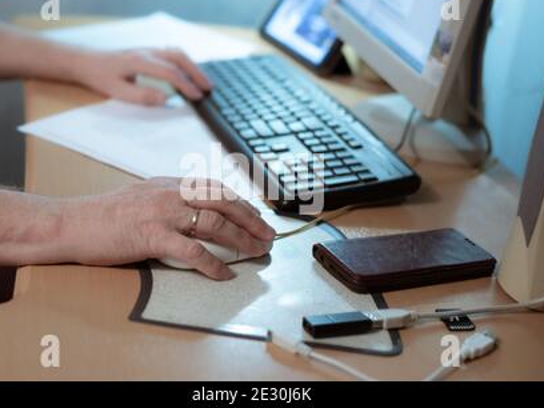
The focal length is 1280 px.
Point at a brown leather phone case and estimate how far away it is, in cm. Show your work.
Position in the image: (404, 260)
Edge pixels: (320, 263), (495, 259)
Size in the image = sqrt((495 - 320)^2 + (263 - 259)^2) = 175 px
Physical size ≈ 15.1 cm
Depth = focal length * physical size / size in the image = 1280 * 15.1 / 175 = 110.4 cm
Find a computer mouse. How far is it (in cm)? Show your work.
Position in the image: (212, 250)
Edge pixels: (160, 262), (251, 256)
Size in the image = sqrt((251 - 160)^2 + (262 - 256)^2) = 91 px
Physical size ≈ 7.8 cm
Depth = focal length * physical size / size in the image = 1280 * 7.8 / 91 = 109.7 cm
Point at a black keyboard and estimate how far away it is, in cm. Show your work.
Position in the image: (299, 136)
Edge pixels: (203, 67), (400, 198)
Size in the image = sqrt((400 - 203)^2 + (198 - 67)^2) = 237 px
Physical size ≈ 24.0 cm
Depth = focal length * physical size / size in the image = 1280 * 24.0 / 237 = 129.6 cm
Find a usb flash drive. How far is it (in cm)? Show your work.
Position in the image: (358, 323)
Edge pixels: (304, 328), (418, 316)
Size in the image = sqrt((418 - 304)^2 + (328 - 316)^2) = 115 px
Physical size ≈ 9.1 cm
Depth = focal length * physical size / size in the image = 1280 * 9.1 / 115 = 101.3 cm
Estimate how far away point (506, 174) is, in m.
1.361
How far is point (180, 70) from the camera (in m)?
1.478
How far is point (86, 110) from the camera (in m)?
1.418
